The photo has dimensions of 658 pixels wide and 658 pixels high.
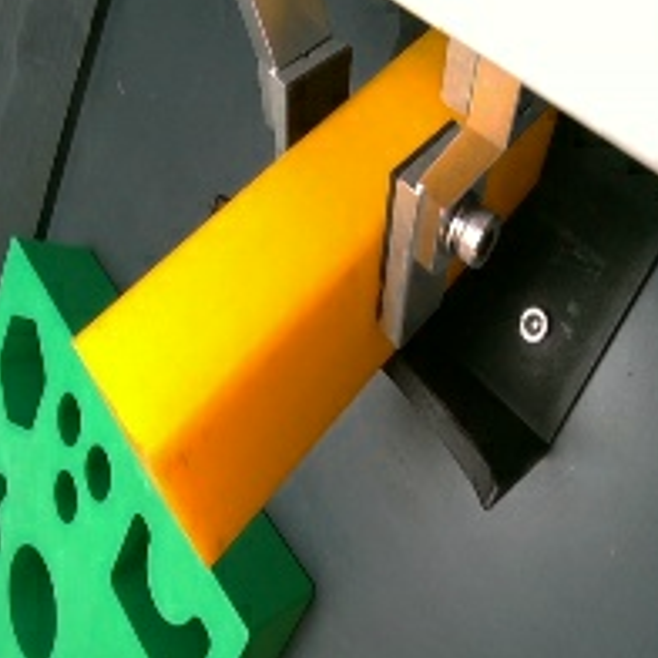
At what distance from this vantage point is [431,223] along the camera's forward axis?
121 millimetres

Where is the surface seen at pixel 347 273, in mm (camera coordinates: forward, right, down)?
(122, 4, -9)

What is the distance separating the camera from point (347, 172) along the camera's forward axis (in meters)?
0.141

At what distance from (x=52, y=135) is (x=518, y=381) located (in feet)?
1.058

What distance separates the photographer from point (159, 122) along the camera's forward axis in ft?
1.034

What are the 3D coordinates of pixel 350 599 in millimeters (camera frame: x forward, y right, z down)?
(241, 10, 95)

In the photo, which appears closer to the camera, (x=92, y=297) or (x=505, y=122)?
(x=505, y=122)

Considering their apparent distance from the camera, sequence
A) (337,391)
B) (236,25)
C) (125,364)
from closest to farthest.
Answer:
(125,364) → (337,391) → (236,25)

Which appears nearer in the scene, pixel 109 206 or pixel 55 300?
pixel 55 300

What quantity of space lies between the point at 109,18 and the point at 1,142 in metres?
0.096

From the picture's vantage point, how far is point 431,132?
150 mm

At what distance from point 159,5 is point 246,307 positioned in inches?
10.43

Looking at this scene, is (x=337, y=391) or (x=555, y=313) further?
(x=555, y=313)

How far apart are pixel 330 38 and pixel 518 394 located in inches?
4.55

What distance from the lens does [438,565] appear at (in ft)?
0.717

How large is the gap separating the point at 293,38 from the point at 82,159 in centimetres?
26.6

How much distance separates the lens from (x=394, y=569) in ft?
0.752

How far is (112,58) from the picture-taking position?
13.36 inches

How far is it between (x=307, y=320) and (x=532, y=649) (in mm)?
152

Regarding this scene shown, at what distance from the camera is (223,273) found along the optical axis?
0.112 metres

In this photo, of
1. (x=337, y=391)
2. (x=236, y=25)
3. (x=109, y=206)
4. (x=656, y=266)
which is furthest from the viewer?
(x=109, y=206)

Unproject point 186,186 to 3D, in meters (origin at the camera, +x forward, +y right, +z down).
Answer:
(0.303, -0.082, -0.061)

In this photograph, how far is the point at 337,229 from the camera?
0.407ft
